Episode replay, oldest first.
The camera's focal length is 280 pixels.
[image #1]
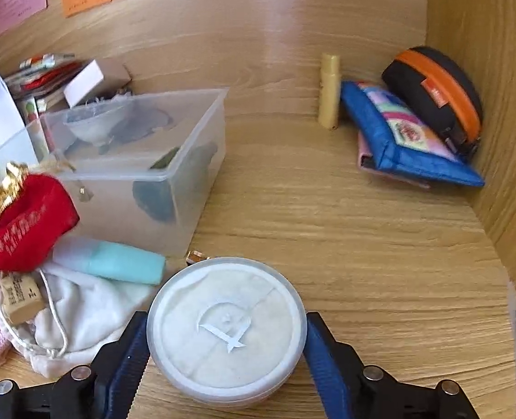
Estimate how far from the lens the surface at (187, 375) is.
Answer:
0.087 m
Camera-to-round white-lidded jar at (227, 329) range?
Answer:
0.101 m
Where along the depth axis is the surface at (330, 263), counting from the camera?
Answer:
0.188 m
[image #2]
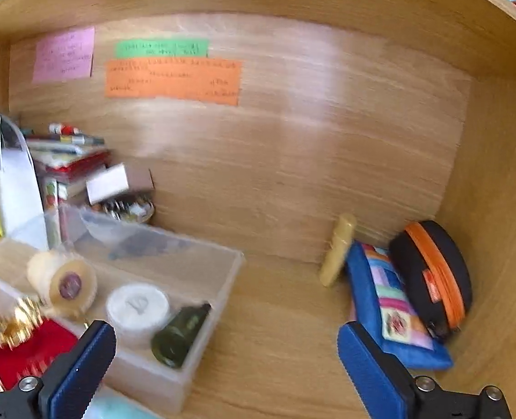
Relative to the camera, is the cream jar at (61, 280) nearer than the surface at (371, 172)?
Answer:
yes
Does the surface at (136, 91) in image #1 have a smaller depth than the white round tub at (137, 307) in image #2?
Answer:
no
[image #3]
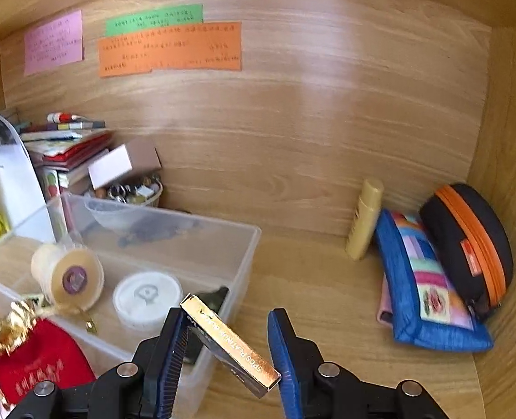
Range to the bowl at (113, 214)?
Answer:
0.288 m
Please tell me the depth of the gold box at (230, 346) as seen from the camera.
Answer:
0.091 m
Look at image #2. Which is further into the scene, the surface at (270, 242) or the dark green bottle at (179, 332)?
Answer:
the surface at (270, 242)
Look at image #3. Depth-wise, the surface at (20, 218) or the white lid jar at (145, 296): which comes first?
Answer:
the white lid jar at (145, 296)
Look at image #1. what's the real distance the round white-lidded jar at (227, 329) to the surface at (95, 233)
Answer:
0.145 m
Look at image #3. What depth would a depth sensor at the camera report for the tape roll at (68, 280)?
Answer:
0.210 m
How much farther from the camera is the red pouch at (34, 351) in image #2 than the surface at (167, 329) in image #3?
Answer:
0.038 m
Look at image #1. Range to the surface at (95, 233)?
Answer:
0.189 m
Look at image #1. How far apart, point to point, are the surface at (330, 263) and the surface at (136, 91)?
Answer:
0.373 m
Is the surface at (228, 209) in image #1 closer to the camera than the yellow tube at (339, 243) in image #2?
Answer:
yes
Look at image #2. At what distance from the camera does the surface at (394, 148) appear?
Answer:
0.348 m
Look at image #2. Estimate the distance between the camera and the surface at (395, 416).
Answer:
0.056 m
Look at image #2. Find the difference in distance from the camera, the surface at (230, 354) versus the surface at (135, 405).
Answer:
0.091 m
